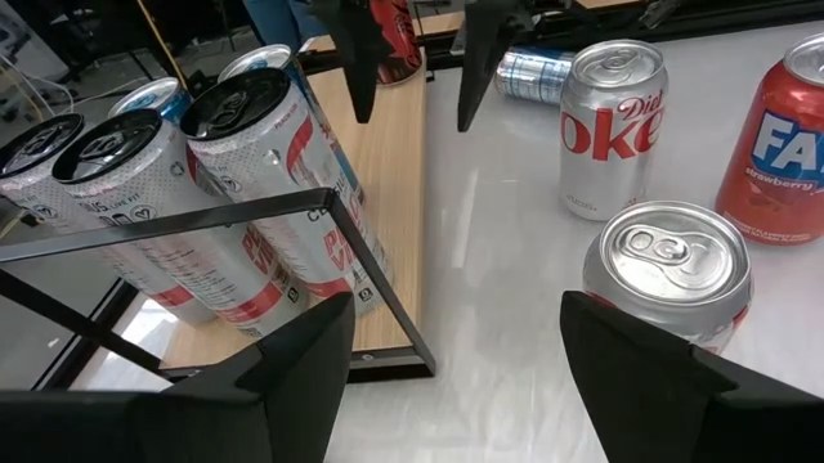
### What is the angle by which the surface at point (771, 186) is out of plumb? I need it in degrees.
3

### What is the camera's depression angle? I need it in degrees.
46

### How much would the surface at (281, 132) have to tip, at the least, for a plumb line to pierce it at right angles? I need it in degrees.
87

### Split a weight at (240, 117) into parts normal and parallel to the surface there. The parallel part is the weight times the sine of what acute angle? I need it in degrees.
4

